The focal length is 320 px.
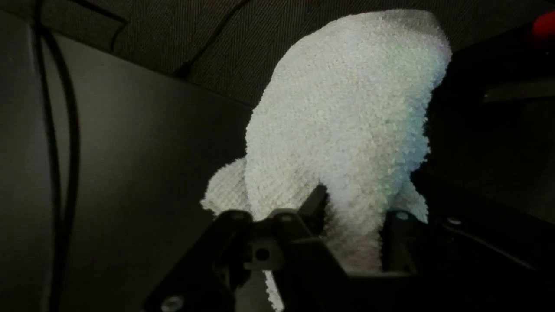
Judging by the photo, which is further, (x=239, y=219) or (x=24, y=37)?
(x=24, y=37)

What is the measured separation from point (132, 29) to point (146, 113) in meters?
0.87

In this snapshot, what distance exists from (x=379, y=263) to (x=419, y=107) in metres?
0.07

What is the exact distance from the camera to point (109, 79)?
26.5cm

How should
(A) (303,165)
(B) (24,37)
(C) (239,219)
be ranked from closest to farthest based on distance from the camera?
(C) (239,219) → (A) (303,165) → (B) (24,37)

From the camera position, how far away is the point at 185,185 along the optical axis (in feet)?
0.91

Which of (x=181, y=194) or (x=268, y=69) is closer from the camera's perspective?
(x=181, y=194)

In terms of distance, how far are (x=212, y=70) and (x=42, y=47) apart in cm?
75.5

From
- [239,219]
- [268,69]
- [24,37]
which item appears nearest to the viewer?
[239,219]

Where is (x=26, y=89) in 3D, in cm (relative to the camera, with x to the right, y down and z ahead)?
(-21.3, -5.8, 27.0)

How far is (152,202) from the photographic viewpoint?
28.3cm

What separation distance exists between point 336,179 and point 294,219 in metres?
0.03

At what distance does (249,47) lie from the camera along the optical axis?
0.98 metres

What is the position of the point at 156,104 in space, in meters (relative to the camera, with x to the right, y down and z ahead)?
(-0.102, -0.045, 0.267)

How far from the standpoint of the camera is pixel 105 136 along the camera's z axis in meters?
0.27

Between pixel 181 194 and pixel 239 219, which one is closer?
pixel 239 219

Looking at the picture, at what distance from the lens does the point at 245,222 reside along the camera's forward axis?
0.12 meters

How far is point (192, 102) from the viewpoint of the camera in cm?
26.5

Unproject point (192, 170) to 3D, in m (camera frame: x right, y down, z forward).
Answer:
(-0.074, 0.011, 0.275)

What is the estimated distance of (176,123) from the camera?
0.881 feet

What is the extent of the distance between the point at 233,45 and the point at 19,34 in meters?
0.76

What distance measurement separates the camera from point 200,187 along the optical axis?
277mm

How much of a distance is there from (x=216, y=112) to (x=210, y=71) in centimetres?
78.5
